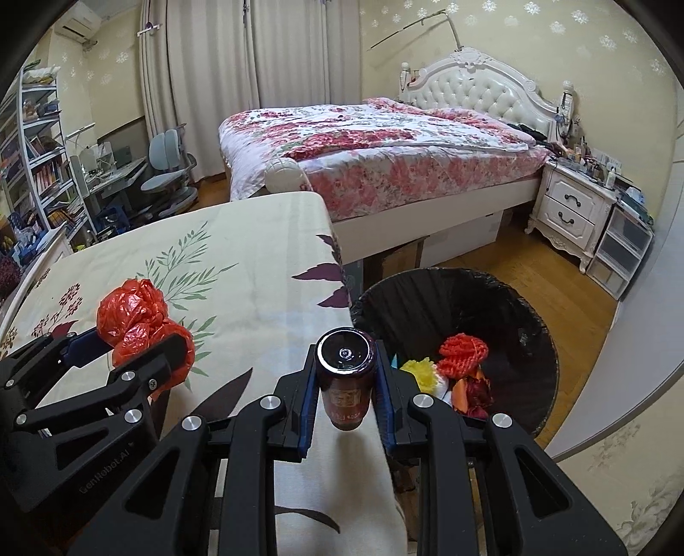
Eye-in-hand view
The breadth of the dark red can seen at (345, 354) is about 21 millimeters.
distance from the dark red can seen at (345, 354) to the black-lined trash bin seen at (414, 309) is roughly 275 millimeters
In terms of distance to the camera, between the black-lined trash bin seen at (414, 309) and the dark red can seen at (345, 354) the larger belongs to the black-lined trash bin.
